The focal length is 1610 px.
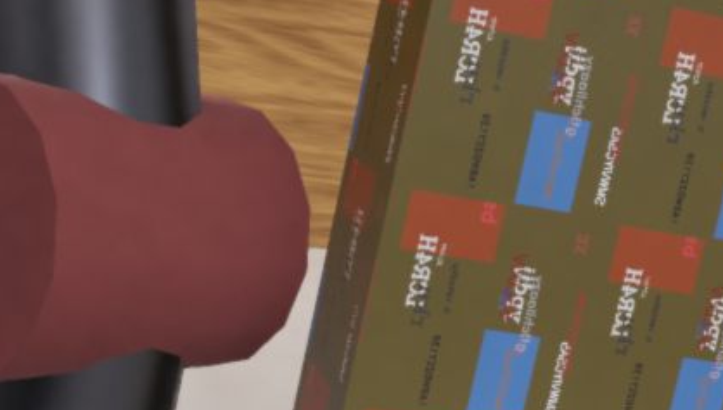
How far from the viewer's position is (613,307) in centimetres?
53.9

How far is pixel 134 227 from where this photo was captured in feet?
1.58

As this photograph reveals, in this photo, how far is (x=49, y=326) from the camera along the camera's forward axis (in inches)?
18.49

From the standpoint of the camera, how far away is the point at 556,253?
1.740 ft

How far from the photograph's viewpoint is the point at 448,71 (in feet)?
1.67

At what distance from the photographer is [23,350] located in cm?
47.2

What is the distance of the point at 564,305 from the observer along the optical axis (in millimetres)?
535
